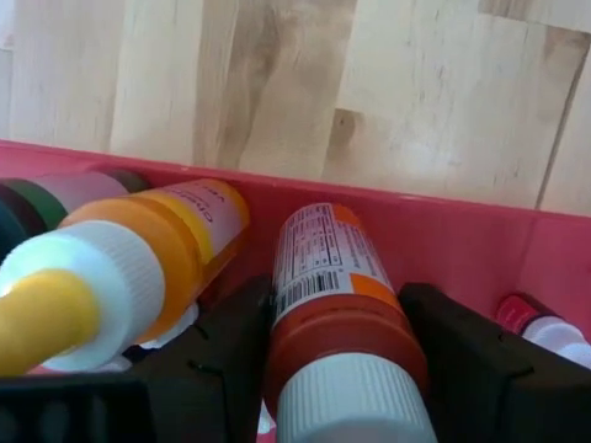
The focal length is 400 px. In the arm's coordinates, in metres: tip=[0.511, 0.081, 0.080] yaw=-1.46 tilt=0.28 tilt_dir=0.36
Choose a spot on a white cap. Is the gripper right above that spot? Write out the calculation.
White cap: pixel (350, 398)
Where the gripper would land: (339, 295)
Gap right in the image ~ 0.000 m
Gap up in the image ~ -0.005 m
Image right, in the arm's axes = (cos(yaw), sin(yaw)) = (cos(-1.46), sin(-1.46)) = (0.111, -0.994)
Image up, in the arm's axes = (-sin(yaw), cos(yaw)) = (0.994, 0.111)
Move = gap right * image right + gap up * image up = 0.000 * (0.111, -0.994) + (-0.005) * (0.994, 0.111) = (-0.005, -0.001) m
New position = tip + move = (0.511, 0.081) + (-0.005, -0.001) = (0.506, 0.080) m
Length of the move = sqrt((-0.005)**2 + (-0.001)**2) = 0.005 m
Lined up (within 0.02 m)? 0.005 < 0.02, so yes
